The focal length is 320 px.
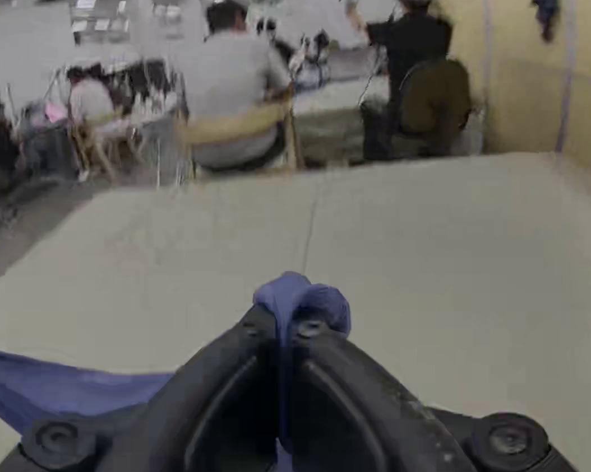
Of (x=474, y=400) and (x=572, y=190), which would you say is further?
(x=572, y=190)

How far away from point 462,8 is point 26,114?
531.5 centimetres

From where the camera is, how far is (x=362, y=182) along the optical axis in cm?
101.4

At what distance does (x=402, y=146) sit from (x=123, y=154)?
343.2 cm

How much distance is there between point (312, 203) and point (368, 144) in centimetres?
126.5

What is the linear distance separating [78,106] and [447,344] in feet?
11.821

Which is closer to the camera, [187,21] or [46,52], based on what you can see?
[46,52]

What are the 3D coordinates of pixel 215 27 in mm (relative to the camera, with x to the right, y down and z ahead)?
(-382, -961, 1229)

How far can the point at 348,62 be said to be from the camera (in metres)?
5.469

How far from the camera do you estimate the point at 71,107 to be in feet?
8.612

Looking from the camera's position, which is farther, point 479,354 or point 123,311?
point 123,311

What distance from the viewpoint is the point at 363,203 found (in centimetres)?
90.1

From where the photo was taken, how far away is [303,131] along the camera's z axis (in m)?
2.031

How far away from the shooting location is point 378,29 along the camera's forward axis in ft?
4.536

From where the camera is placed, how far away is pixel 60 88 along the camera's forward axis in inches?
160.45

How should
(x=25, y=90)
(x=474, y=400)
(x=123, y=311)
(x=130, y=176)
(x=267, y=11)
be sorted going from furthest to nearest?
(x=267, y=11), (x=25, y=90), (x=130, y=176), (x=123, y=311), (x=474, y=400)

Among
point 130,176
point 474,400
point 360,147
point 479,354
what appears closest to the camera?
point 474,400

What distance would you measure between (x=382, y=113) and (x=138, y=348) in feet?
5.108

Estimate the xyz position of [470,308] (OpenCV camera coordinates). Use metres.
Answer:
(0.316, 0.146, 0.524)

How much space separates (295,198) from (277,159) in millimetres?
500

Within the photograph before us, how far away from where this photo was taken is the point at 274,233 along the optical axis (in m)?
0.849

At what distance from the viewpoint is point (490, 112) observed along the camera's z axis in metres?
1.997

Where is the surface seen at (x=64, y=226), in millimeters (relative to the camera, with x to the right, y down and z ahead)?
(-910, 7, 1054)
